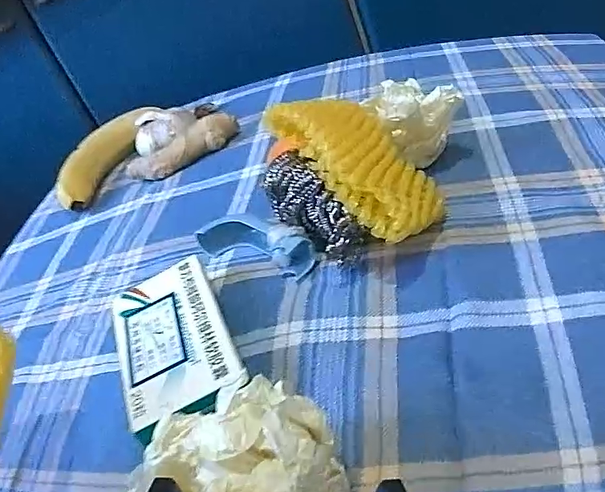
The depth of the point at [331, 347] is 19.4 cm.
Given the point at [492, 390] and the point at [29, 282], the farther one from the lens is the point at [29, 282].
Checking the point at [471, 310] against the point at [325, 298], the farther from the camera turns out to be the point at [325, 298].
